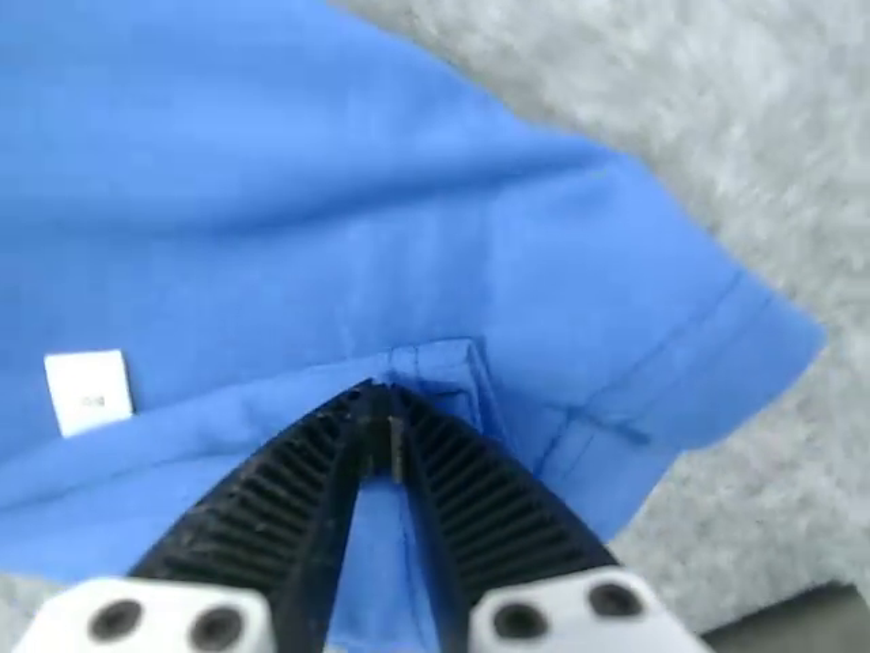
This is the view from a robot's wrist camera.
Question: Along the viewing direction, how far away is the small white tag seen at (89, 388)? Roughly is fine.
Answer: 14 cm

